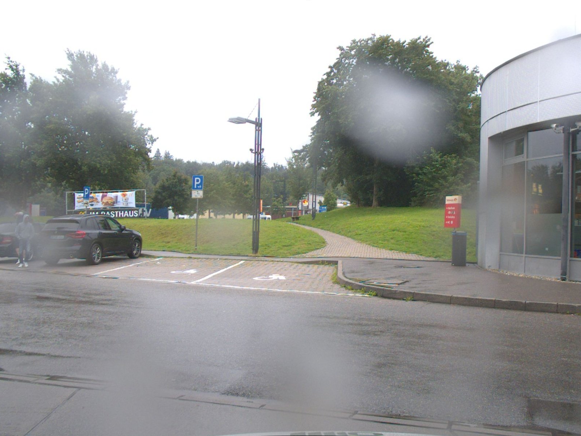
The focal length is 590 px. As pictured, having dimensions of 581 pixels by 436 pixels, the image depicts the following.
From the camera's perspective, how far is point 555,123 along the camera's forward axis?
14.0m

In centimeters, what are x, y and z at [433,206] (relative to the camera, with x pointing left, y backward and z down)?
(-1004, -4106, -74)

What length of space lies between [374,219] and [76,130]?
101 ft

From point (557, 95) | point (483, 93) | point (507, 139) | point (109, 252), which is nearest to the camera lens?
point (557, 95)

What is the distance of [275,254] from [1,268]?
9430mm

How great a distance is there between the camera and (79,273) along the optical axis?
17.6m

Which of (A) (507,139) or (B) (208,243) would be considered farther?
(B) (208,243)

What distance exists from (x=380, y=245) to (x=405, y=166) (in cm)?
2619

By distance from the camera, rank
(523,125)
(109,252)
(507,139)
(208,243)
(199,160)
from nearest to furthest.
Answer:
(523,125) < (507,139) < (109,252) < (199,160) < (208,243)

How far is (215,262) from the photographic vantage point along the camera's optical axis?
20.4m

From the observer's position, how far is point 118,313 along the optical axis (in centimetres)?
945

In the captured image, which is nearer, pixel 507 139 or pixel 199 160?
pixel 507 139

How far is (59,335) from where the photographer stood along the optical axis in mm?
7788

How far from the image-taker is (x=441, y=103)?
4184cm

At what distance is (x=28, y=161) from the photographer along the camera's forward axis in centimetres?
5350

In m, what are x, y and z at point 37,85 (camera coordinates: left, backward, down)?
(20.50, -48.09, -10.24)

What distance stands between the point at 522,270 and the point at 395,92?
27853 millimetres

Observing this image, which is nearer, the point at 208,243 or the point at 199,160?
the point at 199,160

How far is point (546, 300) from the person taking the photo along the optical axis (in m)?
9.90

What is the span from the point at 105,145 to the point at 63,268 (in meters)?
35.7

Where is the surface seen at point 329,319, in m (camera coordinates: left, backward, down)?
(-0.59, -8.84, 1.46)

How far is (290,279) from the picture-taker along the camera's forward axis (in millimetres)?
15299

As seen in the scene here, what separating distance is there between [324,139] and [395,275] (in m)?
30.6
